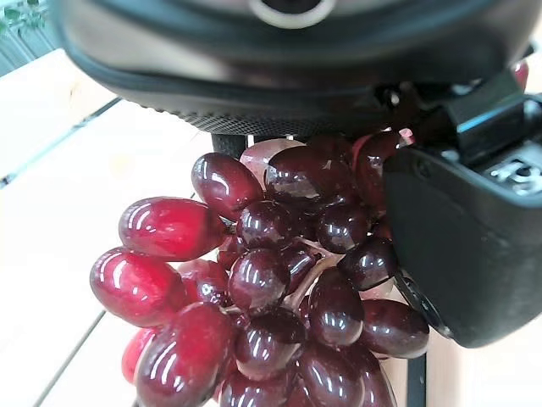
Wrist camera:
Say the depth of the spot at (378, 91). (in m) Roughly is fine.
about 0.06 metres
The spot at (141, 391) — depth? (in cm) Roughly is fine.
about 6 centimetres
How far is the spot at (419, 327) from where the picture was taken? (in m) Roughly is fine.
about 0.09 metres
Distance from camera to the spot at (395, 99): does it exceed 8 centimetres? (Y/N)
N
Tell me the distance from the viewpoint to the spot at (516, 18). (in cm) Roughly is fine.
about 4 centimetres
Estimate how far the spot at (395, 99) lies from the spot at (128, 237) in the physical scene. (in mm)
about 78 millimetres
